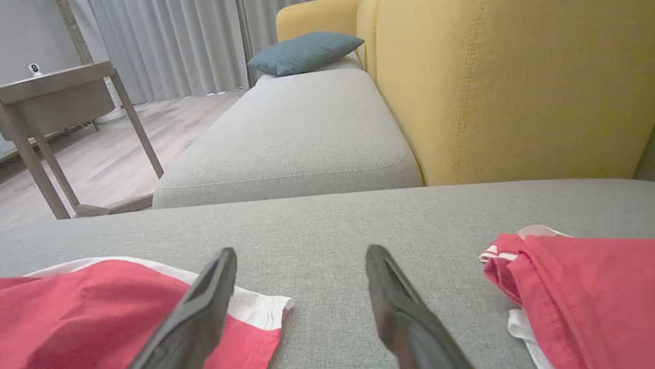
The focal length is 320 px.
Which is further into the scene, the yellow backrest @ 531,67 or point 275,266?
the yellow backrest @ 531,67
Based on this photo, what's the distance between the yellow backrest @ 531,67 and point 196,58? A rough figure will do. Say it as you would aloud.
thirteen feet
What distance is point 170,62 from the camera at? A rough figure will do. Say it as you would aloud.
twelve feet
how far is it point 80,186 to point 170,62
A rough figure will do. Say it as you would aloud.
eight feet
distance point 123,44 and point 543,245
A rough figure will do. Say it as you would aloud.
fifteen feet
